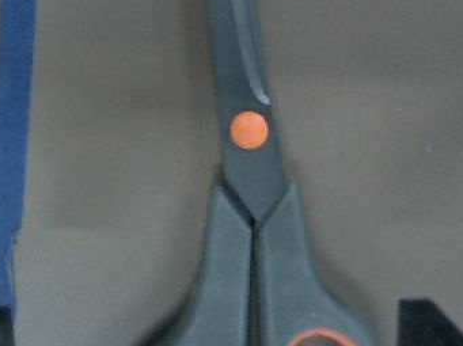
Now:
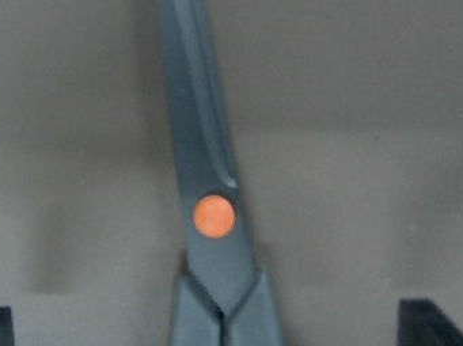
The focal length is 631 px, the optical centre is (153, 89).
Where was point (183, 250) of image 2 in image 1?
[220, 162]
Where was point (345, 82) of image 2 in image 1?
[371, 12]
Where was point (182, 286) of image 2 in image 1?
[218, 194]
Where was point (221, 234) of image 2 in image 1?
[255, 146]
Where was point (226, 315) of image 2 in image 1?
[257, 221]
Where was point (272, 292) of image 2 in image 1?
[299, 203]
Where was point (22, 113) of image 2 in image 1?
[75, 34]
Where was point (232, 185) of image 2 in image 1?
[266, 102]
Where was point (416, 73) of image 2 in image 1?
[435, 6]
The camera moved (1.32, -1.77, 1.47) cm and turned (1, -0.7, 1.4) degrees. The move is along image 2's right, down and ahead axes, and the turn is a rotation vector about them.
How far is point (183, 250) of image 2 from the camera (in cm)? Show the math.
Same point in image 1: (220, 162)
Lens distortion: small
Without the rotation = (220, 162) rotated by (-1, 0.7, -1.4) degrees = (230, 172)
Shift in y = 172 - 250 = -78 px
Pixels from centre = 172 - 89 = 83 px
Depth = (focal length * move down - pixels from centre * move ahead) / shift = (631 * (-1.77) - 83 * 1.47) / (-78) = (-1116.87 - 122.01) / (-78) = -1238.88 / (-78) = 15.9 cm
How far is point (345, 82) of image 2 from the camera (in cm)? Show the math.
Same point in image 1: (371, 12)
Lens distortion: small
Without the rotation = (371, 12) rotated by (-1, 0.7, -1.4) degrees = (377, 17)
Shift in y = 17 - 82 = -65 px
Pixels from centre = 17 - 89 = -72 px
Depth = (focal length * move down - pixels from centre * move ahead) / shift = (631 * (-1.77) - (-72) * 1.47) / (-65) = (-1116.87 - (-105.84)) / (-65) = -1011.03 / (-65) = 15.6 cm
